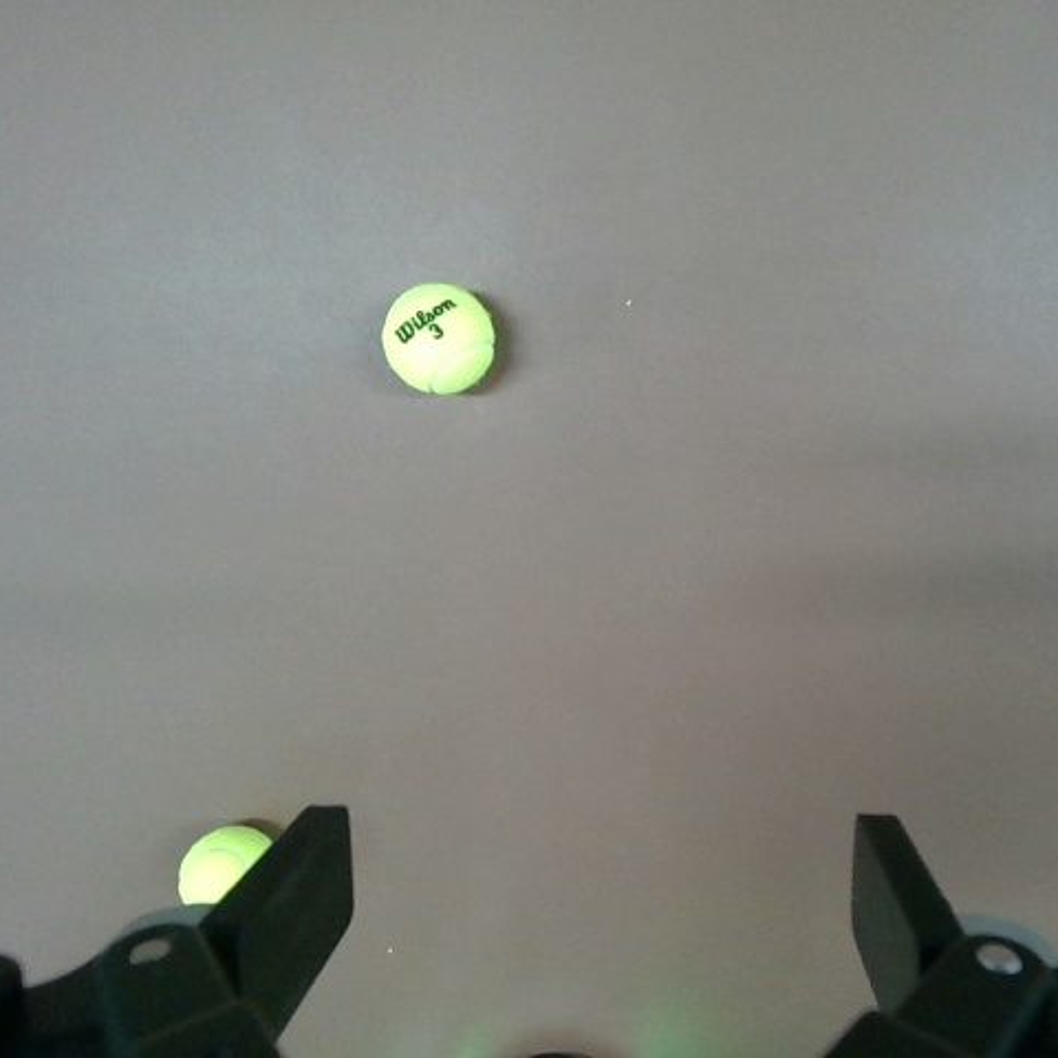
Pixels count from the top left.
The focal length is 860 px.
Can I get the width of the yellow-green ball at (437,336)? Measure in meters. 0.067 meters
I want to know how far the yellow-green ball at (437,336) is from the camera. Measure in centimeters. 52.0 centimeters
